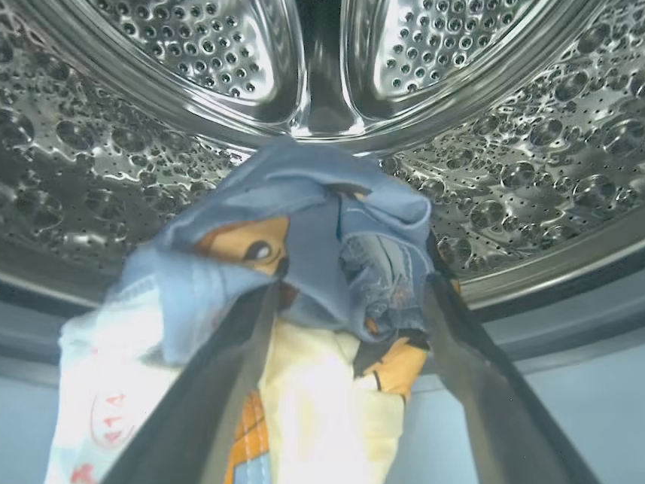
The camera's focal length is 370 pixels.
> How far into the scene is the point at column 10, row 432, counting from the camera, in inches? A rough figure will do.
5
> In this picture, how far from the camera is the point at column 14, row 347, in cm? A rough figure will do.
15
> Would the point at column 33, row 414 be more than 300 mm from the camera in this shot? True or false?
false
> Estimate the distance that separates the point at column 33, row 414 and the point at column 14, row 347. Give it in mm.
27
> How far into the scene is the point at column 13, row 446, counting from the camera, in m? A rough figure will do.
0.13
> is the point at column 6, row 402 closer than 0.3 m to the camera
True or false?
true
